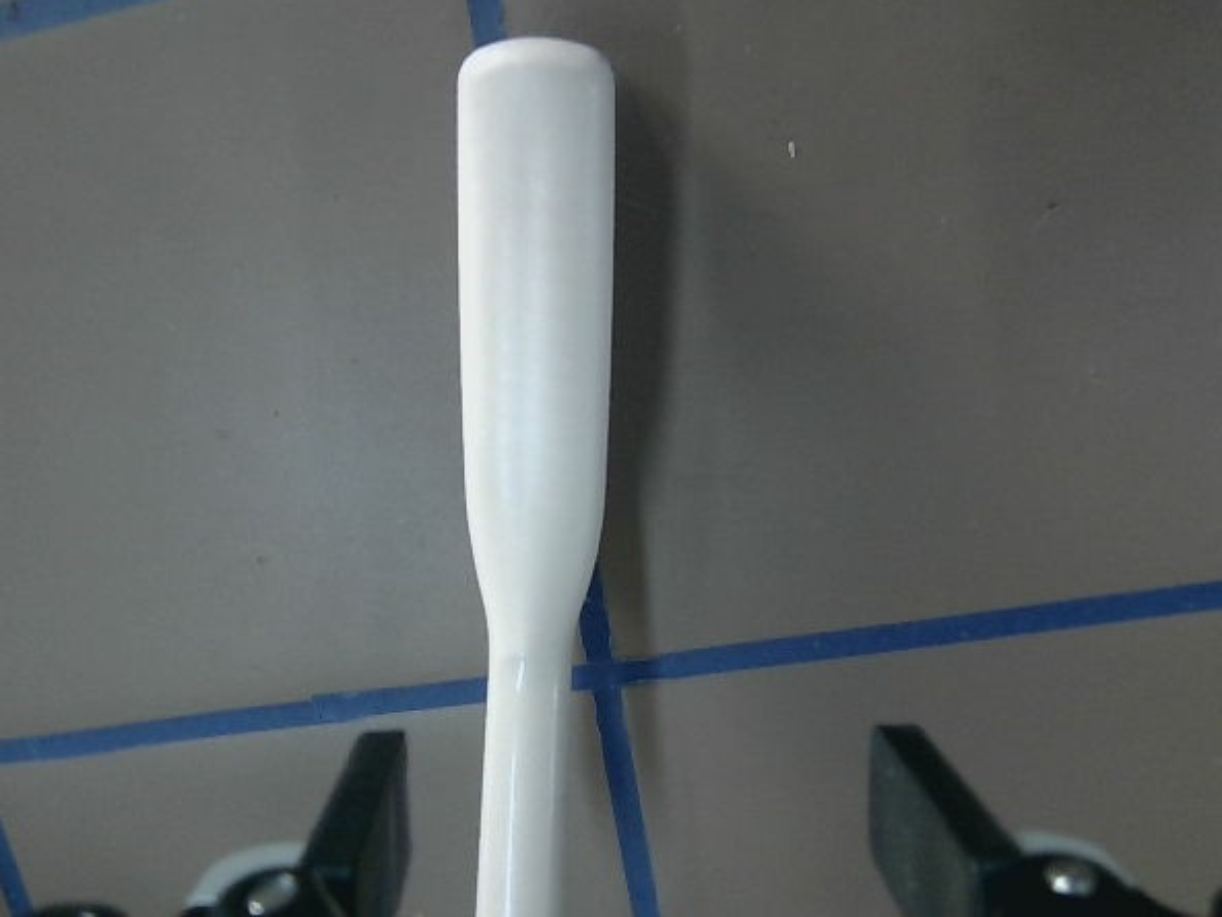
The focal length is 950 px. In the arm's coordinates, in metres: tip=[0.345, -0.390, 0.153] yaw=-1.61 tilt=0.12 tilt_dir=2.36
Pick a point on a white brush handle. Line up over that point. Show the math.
White brush handle: pixel (535, 110)
Where the gripper would land: (641, 518)
Gap right in the image ≈ -0.025 m
Gap up in the image ≈ 0.119 m
Image right, in the arm's axes = (cos(yaw), sin(yaw)) = (cos(-1.61), sin(-1.61)) = (-0.039, -0.999)
Image up, in the arm's axes = (-sin(yaw), cos(yaw)) = (0.999, -0.039)
Move = gap right · image right + gap up · image up = -0.025 · (-0.039, -0.999) + 0.119 · (0.999, -0.039) = (0.120, 0.020) m
New position = tip + move = (0.345, -0.390) + (0.120, 0.020) = (0.465, -0.370) m
Distance to move = √(0.120² + 0.020²) = 0.122 m
Lined up before the move (within 0.02 m)? 0.122 ≥ 0.02, so no
